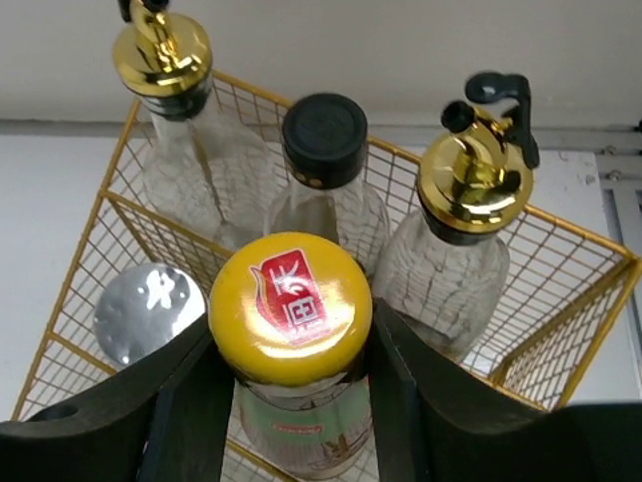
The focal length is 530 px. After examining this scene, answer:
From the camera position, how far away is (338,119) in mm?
190

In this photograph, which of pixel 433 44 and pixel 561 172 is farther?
pixel 561 172

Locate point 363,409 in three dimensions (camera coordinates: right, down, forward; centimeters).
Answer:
(1.1, 4.5, 13.9)

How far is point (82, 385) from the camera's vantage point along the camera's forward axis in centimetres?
44.0

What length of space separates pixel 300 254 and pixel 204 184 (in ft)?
0.542

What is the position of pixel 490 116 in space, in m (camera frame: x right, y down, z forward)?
(0.044, -0.032, 0.136)

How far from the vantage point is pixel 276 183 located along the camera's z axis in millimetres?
266

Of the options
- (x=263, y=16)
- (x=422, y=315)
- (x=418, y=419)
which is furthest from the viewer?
(x=263, y=16)

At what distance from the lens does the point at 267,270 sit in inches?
4.30

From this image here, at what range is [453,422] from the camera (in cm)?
6.1

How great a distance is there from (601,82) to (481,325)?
37.4cm

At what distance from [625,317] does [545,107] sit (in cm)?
21.7

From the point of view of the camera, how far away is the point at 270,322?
0.343 ft

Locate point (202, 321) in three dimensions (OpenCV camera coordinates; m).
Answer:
(-0.028, 0.019, 0.125)

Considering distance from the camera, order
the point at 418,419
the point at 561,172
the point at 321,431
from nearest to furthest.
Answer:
the point at 418,419 < the point at 321,431 < the point at 561,172

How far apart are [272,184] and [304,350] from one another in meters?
0.172

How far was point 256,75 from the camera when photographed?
1.642 ft

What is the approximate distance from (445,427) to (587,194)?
1.664ft

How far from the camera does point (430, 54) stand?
468mm

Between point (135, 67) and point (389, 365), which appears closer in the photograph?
point (389, 365)

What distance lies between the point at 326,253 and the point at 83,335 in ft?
1.342

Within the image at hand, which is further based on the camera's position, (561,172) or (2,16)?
(561,172)

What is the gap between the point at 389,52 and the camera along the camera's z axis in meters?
0.470
